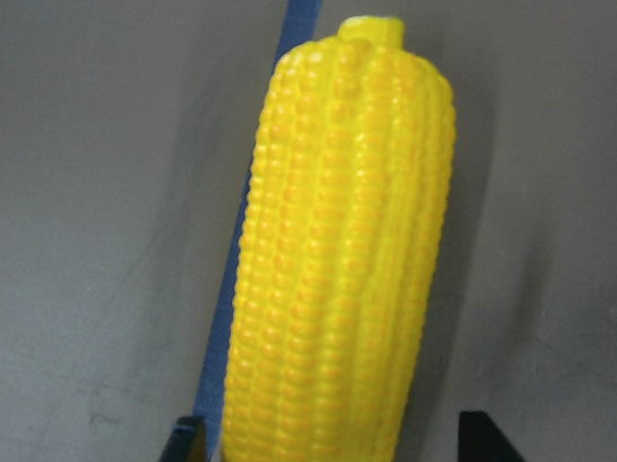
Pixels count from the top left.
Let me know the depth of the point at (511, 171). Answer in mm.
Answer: Around 163 mm.
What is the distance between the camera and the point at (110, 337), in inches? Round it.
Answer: Around 7 in.
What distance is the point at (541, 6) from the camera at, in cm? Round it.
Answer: Around 16 cm.
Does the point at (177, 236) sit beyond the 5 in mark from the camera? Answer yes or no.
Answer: Yes.
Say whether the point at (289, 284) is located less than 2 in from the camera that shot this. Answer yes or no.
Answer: No.
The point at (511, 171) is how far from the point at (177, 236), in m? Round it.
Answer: Around 0.10 m.
